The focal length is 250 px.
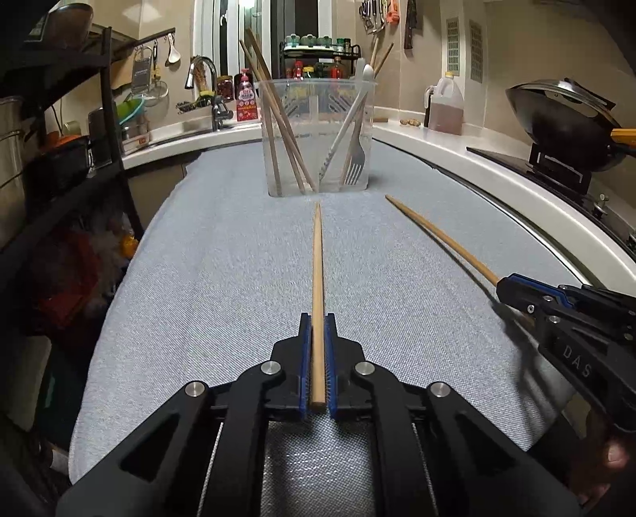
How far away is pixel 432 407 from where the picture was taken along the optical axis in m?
0.062

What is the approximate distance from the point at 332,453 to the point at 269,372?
0.054 metres

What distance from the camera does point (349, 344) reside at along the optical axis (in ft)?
0.333

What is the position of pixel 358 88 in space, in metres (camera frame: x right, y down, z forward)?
(0.051, -0.216, 0.254)

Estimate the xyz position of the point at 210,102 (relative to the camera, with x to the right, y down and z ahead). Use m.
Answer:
(-0.492, -0.716, 0.871)

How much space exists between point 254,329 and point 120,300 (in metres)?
0.133

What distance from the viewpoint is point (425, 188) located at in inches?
13.47

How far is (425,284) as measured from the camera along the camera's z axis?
0.177m

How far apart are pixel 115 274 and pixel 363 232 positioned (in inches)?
32.94

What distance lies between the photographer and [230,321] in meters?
0.150

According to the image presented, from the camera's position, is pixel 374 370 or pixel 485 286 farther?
pixel 485 286

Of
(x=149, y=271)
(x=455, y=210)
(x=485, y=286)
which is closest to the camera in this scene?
(x=485, y=286)

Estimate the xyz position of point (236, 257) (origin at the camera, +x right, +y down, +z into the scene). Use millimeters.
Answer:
(-73, -1, 208)

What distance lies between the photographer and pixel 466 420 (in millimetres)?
53

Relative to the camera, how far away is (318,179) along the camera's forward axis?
31.8cm

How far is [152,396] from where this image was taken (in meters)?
0.098

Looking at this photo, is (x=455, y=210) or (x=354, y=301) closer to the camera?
(x=354, y=301)

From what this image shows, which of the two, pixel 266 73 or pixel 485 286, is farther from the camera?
pixel 266 73

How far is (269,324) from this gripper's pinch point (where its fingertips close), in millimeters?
37

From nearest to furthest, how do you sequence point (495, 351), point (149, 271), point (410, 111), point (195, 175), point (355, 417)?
point (355, 417) → point (495, 351) → point (149, 271) → point (195, 175) → point (410, 111)

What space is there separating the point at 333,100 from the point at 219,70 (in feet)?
4.082

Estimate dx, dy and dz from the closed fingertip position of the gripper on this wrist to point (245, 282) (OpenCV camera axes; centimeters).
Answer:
(-5.6, -1.6, 5.0)

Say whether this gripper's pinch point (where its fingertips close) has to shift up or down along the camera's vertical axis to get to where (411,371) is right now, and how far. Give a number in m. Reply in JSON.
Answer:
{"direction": "down", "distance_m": 0.028}

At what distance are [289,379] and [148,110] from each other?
4.733 feet

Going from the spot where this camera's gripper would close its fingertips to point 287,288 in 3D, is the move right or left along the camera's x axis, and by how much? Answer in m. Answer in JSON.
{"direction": "left", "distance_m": 0.022}

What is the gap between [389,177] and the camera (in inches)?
14.90

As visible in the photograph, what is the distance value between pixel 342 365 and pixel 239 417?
1.77 inches
